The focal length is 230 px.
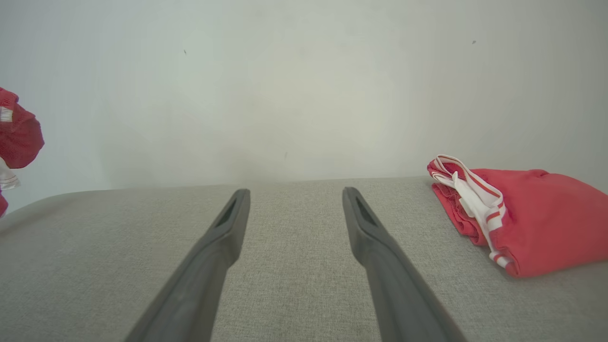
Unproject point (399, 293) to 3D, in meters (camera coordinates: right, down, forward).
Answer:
(0.026, 0.029, 0.063)

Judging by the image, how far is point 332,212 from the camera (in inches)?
11.72

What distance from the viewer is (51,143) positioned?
0.622m

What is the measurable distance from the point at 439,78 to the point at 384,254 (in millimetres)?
500

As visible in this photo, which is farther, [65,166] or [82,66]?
[65,166]

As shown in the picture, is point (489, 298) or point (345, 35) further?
point (345, 35)

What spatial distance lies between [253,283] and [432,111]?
0.475 m

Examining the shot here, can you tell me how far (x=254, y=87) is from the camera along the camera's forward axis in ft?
1.626

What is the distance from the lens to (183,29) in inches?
18.30

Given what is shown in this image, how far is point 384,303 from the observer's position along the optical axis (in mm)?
67

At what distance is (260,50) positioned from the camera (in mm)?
464

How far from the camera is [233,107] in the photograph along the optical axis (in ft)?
1.704

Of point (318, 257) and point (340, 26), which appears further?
point (340, 26)

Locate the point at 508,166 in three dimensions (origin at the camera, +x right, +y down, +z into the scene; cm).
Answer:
(45.0, -4.6, 49.9)

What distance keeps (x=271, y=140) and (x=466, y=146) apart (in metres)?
0.427

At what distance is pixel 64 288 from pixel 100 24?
561mm

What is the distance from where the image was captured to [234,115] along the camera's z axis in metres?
0.527
